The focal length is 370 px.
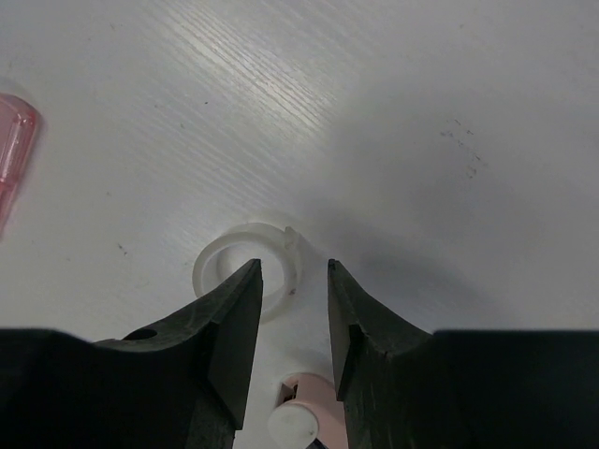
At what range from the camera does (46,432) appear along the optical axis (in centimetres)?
3.4

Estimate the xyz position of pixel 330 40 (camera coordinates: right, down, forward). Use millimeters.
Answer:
(10, -81, 163)

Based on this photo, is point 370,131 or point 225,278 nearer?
point 370,131

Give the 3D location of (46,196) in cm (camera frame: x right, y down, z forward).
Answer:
(-14.1, -1.3, 19.6)

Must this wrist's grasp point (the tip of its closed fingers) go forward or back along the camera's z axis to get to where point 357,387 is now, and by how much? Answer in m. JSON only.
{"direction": "back", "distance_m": 0.075}

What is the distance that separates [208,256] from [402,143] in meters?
0.11

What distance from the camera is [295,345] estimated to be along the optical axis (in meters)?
0.20

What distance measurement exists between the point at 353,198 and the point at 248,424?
0.15 meters

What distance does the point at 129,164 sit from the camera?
18.6 centimetres

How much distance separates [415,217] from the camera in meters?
0.18

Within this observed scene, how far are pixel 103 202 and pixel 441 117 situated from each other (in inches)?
6.88

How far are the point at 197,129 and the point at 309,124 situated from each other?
55 millimetres

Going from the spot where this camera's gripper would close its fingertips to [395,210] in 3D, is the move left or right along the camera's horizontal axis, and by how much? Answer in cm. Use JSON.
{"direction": "right", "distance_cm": 4.8}

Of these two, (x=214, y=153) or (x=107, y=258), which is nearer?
(x=214, y=153)

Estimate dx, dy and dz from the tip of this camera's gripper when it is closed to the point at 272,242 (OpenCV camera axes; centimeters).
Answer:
(-1.1, -0.9, 3.0)

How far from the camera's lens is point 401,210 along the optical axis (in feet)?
0.58

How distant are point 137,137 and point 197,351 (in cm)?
14.8

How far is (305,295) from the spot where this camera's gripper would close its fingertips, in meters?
0.05

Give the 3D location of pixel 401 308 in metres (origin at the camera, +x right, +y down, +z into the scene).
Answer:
(0.048, 0.045, 0.189)

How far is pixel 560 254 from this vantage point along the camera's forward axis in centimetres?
17.4

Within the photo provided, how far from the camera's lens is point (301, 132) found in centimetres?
17.4

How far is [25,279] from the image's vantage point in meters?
0.21

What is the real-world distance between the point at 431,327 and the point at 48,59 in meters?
0.23

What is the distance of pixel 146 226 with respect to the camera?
0.19m
